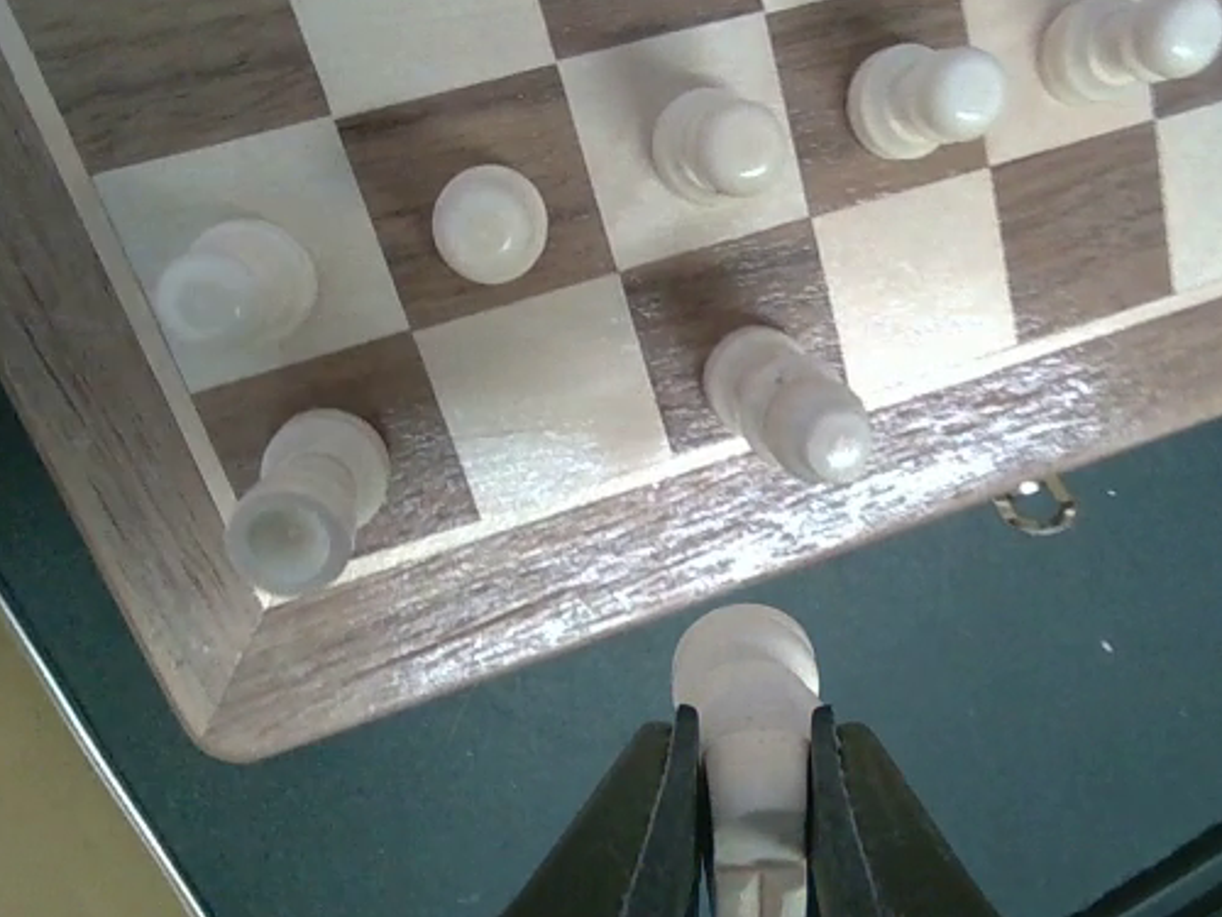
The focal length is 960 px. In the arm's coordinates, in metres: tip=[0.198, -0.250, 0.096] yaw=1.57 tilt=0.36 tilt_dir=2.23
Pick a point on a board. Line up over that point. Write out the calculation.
Board: pixel (289, 35)
Spot straight below the gripper: (757, 770)
Offset right in the image ≈ -0.046 m
Offset up in the image ≈ 0.077 m
Image right, in the arm's axes = (cos(yaw), sin(yaw)) = (cos(1.57), sin(1.57)) = (0.001, 1.000)
Image up, in the arm's axes = (-sin(yaw), cos(yaw)) = (-1.000, 0.001)
Move = offset right × image right + offset up × image up = -0.046 × (0.001, 1.000) + 0.077 × (-1.000, 0.001) = (-0.077, -0.046) m
New position = tip + move = (0.198, -0.250) + (-0.077, -0.046) = (0.121, -0.296) m
Length of the move = √((-0.077)² + (-0.046)²) = 0.090 m
Lined up before moving (within 0.02 m)? 0.090 ≥ 0.02, so no
